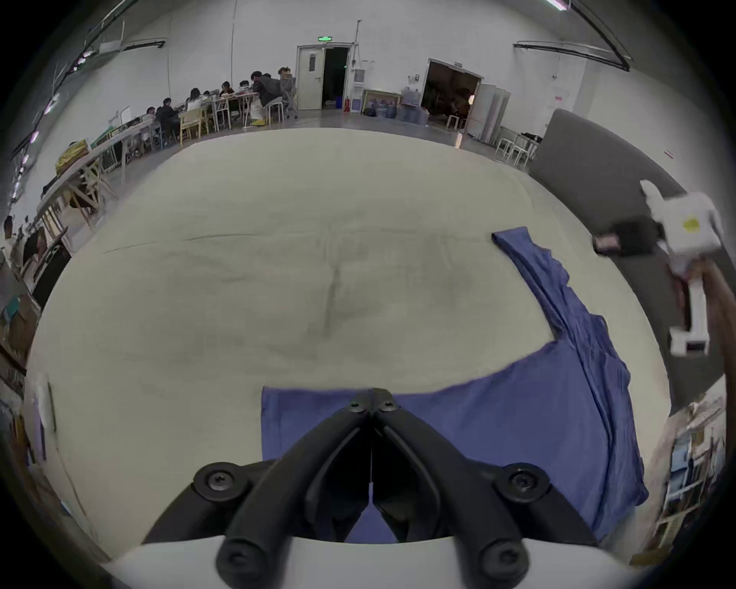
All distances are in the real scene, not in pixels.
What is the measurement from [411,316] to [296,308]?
0.428 ft

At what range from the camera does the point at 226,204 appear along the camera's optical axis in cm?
35.1

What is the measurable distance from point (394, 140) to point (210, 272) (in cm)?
86.8

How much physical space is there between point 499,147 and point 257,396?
6.985m

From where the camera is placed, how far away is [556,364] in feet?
0.723

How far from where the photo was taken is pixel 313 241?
304 mm

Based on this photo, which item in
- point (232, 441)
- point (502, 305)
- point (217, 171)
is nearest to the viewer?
point (232, 441)

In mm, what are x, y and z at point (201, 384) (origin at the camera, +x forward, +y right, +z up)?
(164, -166, -88)

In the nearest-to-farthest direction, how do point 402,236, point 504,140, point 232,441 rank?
point 232,441 → point 402,236 → point 504,140

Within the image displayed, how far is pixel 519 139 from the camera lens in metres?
3.889

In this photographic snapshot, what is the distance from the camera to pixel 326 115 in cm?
412.2

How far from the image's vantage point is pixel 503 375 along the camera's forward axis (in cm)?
20.7

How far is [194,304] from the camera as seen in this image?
0.215 m

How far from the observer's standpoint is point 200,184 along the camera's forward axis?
412 mm

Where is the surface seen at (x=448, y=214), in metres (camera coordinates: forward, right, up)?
(0.405, 0.162, 0.165)

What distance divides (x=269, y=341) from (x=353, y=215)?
0.248 meters

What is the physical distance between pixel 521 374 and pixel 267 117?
4.900 metres

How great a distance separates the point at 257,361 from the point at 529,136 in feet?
20.959

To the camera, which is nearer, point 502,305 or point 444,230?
point 502,305

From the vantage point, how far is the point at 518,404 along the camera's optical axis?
186 mm

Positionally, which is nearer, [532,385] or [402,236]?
[532,385]

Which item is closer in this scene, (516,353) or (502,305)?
(516,353)

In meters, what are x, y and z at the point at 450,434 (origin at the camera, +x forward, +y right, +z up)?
(0.165, 0.075, -0.128)
